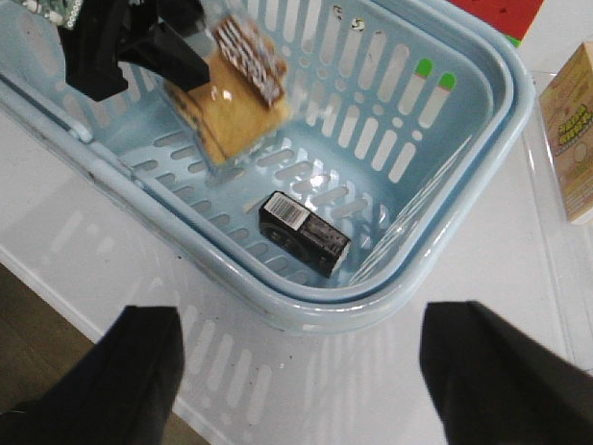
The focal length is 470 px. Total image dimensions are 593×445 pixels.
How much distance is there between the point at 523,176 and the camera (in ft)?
1.580

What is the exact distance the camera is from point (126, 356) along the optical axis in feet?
0.287

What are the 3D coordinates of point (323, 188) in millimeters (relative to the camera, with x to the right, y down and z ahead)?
(25, -32, 445)

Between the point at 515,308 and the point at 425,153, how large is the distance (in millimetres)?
162

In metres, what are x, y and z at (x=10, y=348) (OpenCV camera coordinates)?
(-0.661, 0.290, 1.103)

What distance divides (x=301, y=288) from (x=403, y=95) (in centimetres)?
20.8

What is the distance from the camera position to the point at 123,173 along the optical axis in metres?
0.234

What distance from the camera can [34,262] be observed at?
1.299 ft

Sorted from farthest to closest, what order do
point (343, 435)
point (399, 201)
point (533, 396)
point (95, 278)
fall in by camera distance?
point (399, 201) → point (95, 278) → point (343, 435) → point (533, 396)

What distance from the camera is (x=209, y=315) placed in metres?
0.390

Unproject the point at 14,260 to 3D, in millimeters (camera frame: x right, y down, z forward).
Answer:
(-234, 32, 395)

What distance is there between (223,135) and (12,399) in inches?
39.58

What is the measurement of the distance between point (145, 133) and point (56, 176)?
0.291ft

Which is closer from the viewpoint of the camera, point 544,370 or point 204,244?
point 544,370

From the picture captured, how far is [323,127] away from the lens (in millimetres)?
440

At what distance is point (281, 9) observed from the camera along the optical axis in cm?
37.4

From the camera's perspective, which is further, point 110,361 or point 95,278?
point 95,278

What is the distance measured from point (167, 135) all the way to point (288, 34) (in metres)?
0.154

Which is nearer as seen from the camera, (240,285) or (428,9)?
(240,285)

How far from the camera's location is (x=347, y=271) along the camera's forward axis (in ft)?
1.340

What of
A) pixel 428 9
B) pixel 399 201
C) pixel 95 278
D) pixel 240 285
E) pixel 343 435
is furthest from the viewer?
pixel 399 201

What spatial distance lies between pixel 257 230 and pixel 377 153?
0.126 m

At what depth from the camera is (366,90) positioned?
377 millimetres
